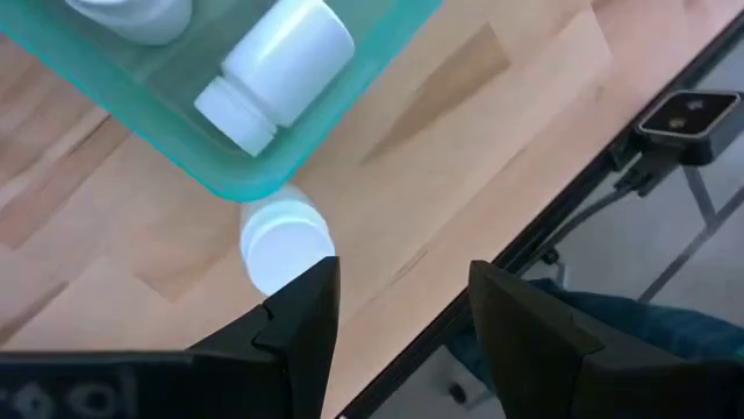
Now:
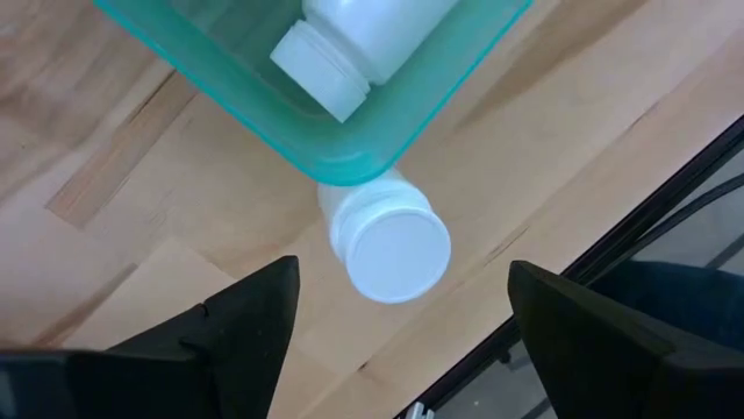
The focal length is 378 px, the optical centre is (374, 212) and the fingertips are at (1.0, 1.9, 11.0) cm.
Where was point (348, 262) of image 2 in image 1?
[248, 264]
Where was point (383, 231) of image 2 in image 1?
[275, 236]
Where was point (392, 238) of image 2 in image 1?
[285, 245]
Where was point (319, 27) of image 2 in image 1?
[234, 82]
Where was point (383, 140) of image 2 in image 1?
[281, 169]
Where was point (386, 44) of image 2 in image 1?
[288, 97]
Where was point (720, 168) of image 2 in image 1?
[588, 195]
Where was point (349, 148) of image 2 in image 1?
[258, 174]
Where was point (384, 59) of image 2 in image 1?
[286, 108]
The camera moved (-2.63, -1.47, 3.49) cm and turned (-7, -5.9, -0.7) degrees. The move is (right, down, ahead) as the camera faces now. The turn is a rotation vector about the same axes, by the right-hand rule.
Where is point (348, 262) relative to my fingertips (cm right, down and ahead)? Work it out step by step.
Match in image 1: (248, 264)
Lens distortion: small
With the camera's turn undone = (248, 264) rotated by (7, 5.9, 0.7) degrees = (291, 215)
Shift in x = 291 − 348 = -57 px
Pixels from centre = 291 − 374 = -83 px
Depth = (focal length × move right − pixels from centre × move ahead) ÷ shift = (378 × (-2.63) − (-83) × 3.49) ÷ (-57) = (-994.14 − (-289.67)) ÷ (-57) = -704.47 ÷ (-57) = 12.4 cm
Right of the camera = (x − centre x) × depth ÷ focal length = (348 − 374) × 12.4 ÷ 378 = -0.9 cm
Down from the camera = (y − centre y) × depth ÷ focal length = (262 − 212) × 12.4 ÷ 378 = 1.6 cm
Offset = (right, down, depth) − fingertips = (-0.9, 1.6, 12.4) − (1.0, 1.9, 11.0) = (-1.9, -0.3, 1.4) cm
Between the fingers? maybe
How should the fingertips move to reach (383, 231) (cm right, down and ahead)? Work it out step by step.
Match in image 1: (275, 236)
Lens distortion: small
With the camera's turn undone = (275, 236) rotated by (7, 5.9, 0.7) degrees = (316, 189)
Shift in x = 316 − 383 = -67 px
Pixels from centre = 316 − 374 = -58 px
Depth = (focal length × move right − pixels from centre × move ahead) ÷ shift = (378 × (-2.63) − (-58) × 3.49) ÷ (-67) = (-994.14 − (-202.42)) ÷ (-67) = -791.72 ÷ (-67) = 11.8 cm
Right of the camera = (x − centre x) × depth ÷ focal length = (383 − 374) × 11.8 ÷ 378 = 0.3 cm
Down from the camera = (y − centre y) × depth ÷ focal length = (231 − 212) × 11.8 ÷ 378 = 0.6 cm
Offset = (right, down, depth) − fingertips = (0.3, 0.6, 11.8) − (1.0, 1.9, 11.0) = (-0.7, -1.3, 0.8) cm
Between the fingers? maybe
